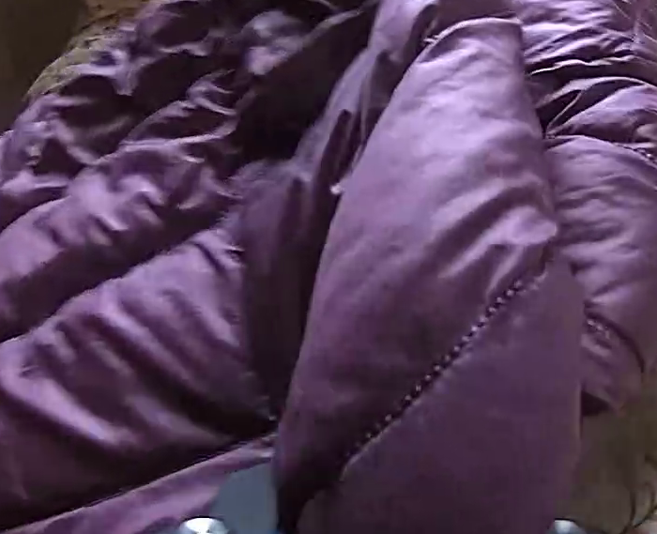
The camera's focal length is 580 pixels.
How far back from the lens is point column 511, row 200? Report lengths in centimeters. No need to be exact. 9 cm.
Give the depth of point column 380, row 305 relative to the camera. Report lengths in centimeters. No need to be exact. 8 cm.
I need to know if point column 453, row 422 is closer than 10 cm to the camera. Yep.
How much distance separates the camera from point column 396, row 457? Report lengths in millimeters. 73 mm.
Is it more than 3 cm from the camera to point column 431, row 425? Yep.
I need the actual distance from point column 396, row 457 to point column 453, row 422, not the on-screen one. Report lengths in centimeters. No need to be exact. 1 cm.
